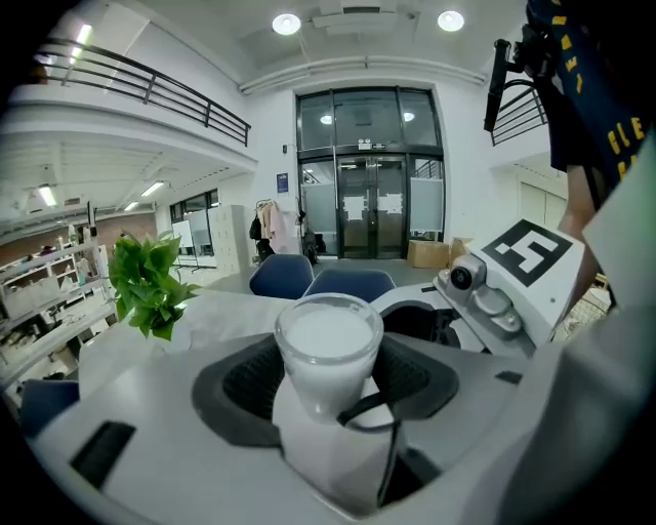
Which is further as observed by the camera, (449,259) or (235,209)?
(235,209)

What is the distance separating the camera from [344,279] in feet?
2.006

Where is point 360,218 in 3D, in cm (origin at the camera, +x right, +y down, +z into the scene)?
(76.4, -96.7, 354.9)

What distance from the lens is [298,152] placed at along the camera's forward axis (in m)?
3.292

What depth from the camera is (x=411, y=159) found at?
2.957 metres

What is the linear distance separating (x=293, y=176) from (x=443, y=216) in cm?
366.2

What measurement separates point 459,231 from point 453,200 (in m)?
0.716

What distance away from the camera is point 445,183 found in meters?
2.893

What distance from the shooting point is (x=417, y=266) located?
299.6cm

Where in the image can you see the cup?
(328, 344)

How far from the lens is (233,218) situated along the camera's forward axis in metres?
3.350

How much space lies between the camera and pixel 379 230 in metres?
3.534

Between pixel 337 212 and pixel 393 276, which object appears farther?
pixel 337 212

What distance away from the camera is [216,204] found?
4.055m

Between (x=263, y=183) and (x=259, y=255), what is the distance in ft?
5.846

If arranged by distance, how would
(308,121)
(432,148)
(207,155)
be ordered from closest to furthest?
(207,155)
(432,148)
(308,121)

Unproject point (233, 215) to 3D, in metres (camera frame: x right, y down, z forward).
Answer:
(-2.300, -1.065, 3.334)

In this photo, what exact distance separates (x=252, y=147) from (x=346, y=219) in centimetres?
305.6
